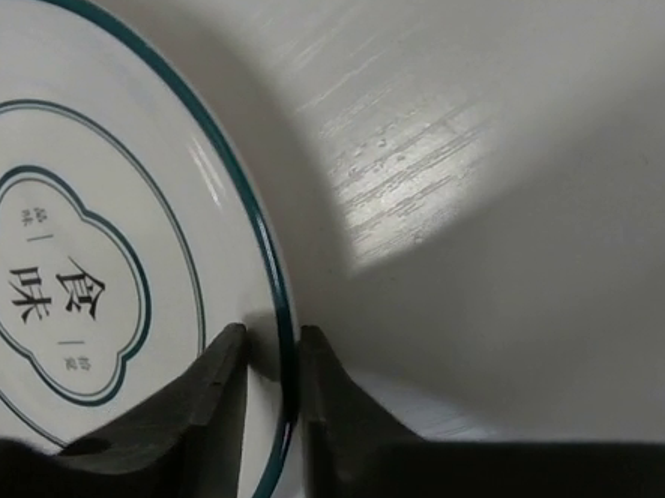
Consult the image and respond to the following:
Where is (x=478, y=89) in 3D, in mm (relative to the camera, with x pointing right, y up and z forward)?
(28, 31, 116)

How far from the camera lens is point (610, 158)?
0.360ft

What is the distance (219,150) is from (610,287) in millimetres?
87

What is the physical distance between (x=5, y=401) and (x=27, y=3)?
5.32 inches

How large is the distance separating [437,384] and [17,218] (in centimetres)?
13.3

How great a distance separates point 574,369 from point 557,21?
0.220 feet

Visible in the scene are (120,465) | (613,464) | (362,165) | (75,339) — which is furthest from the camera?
(75,339)

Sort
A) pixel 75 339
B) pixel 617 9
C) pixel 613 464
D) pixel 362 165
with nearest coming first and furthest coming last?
pixel 613 464, pixel 617 9, pixel 362 165, pixel 75 339

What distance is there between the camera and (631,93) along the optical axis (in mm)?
106

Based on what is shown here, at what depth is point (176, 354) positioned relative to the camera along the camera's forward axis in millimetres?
161

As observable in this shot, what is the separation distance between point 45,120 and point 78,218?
0.092ft

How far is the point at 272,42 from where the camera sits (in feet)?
0.432

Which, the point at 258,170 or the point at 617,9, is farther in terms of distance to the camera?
the point at 258,170

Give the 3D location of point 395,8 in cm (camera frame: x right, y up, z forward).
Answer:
(1.2, 4.8, 11.9)

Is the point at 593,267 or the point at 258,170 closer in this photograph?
the point at 593,267

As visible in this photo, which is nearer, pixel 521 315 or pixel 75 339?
pixel 521 315

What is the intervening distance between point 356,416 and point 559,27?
0.253 ft

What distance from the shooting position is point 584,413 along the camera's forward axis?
0.403ft

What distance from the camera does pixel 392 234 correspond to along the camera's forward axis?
131 millimetres

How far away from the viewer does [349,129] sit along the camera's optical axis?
0.129 m

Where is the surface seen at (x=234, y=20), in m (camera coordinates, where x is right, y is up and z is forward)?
(-0.022, 0.052, 0.134)

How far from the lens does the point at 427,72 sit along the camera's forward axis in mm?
120

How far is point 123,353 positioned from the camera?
0.170 m
